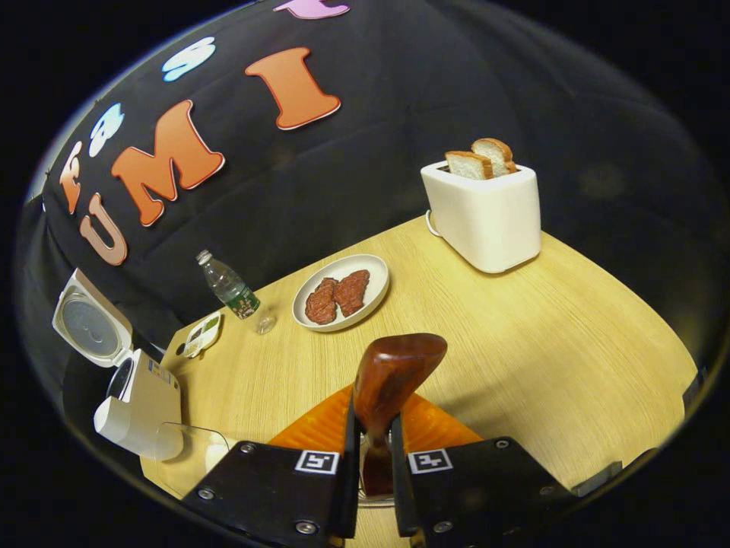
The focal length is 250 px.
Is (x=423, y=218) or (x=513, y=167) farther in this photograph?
(x=423, y=218)

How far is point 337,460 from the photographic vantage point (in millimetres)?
61

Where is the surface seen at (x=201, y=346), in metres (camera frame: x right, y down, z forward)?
(-0.429, 0.211, 0.501)

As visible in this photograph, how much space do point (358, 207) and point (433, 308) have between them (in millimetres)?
361

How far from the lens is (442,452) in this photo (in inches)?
2.42

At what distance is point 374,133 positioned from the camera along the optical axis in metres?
0.471

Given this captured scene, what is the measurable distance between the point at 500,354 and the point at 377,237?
1.437 ft

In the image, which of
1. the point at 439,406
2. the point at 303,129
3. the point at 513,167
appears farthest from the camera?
the point at 303,129

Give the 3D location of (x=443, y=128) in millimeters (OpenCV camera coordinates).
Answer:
(188, -405, 469)

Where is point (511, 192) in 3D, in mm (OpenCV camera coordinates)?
(176, -114, 240)

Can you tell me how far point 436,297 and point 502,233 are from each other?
14.2cm

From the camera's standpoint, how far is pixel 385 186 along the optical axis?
0.552 meters

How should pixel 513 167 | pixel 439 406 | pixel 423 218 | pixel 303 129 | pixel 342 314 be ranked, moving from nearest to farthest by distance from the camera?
pixel 439 406
pixel 513 167
pixel 342 314
pixel 303 129
pixel 423 218

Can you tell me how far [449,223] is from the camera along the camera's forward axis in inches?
14.43

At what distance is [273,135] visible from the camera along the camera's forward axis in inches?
17.31

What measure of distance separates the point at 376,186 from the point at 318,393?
0.503 metres

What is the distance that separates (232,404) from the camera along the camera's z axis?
317 mm

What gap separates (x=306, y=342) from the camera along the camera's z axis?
1.259 ft

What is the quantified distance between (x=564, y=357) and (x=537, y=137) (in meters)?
0.599

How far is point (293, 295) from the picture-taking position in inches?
21.00

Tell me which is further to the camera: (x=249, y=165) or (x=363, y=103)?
(x=249, y=165)

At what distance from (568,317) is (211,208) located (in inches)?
29.48

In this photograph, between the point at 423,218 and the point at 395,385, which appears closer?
the point at 395,385
